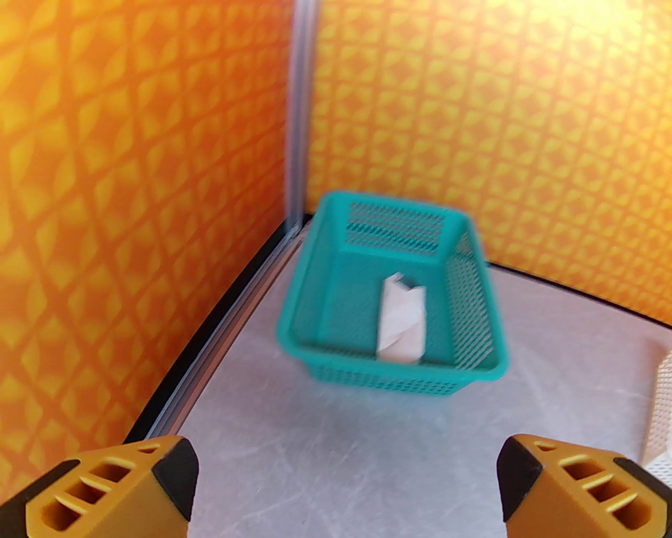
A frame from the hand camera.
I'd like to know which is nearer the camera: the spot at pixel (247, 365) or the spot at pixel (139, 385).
the spot at pixel (139, 385)
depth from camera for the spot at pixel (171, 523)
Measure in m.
approx. 0.069m
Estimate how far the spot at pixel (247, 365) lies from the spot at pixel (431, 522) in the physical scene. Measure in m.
approx. 0.307m
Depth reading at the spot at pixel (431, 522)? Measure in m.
approx. 0.309m
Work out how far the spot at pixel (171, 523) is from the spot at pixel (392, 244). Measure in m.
approx. 0.603m
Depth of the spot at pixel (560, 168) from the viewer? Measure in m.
approx. 0.509m
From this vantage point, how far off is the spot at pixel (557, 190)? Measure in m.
approx. 0.536m
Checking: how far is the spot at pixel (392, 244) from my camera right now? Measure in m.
approx. 0.639m
